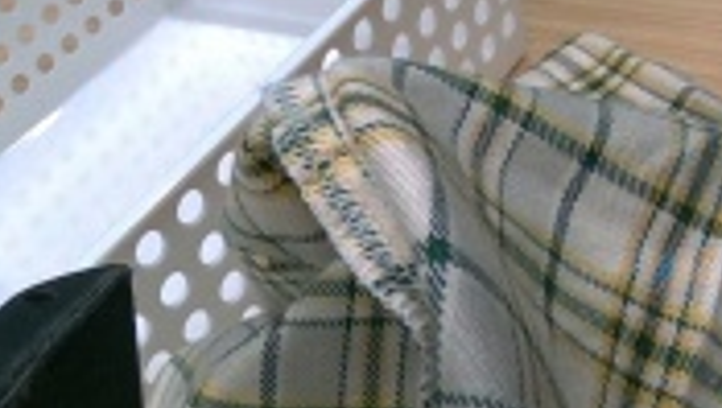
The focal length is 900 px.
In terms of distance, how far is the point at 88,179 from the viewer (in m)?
0.37

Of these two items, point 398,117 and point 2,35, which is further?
point 2,35

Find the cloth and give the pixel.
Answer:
(563,335)

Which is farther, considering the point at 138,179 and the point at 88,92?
the point at 88,92

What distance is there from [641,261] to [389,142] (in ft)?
0.17

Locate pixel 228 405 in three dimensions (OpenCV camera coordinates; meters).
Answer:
(-0.021, 0.032, 0.140)

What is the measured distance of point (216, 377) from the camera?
0.14 m

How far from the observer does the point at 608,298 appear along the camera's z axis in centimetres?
12.8

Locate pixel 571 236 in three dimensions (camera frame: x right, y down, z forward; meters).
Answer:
(0.031, 0.005, 0.130)

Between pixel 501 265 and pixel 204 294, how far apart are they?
140mm

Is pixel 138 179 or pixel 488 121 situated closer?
pixel 488 121

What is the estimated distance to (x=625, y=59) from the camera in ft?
0.59

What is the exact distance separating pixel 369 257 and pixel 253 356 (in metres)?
0.05

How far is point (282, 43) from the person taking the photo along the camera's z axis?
40.5cm

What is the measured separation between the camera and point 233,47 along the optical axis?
1.355ft

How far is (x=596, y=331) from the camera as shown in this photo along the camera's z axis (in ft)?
0.41

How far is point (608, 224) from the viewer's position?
132 mm

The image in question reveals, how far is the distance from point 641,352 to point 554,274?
0.02 meters
